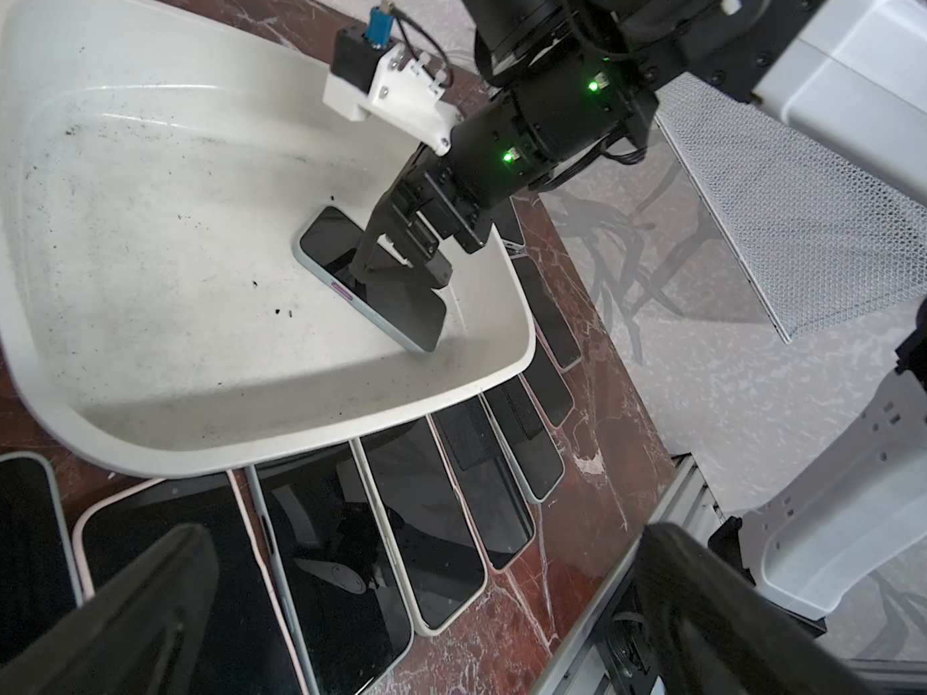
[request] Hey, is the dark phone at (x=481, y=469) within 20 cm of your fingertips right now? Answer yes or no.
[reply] No.
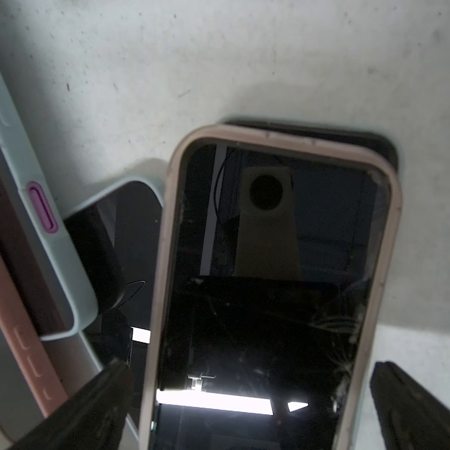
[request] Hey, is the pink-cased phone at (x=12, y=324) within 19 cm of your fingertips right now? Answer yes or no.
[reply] Yes.
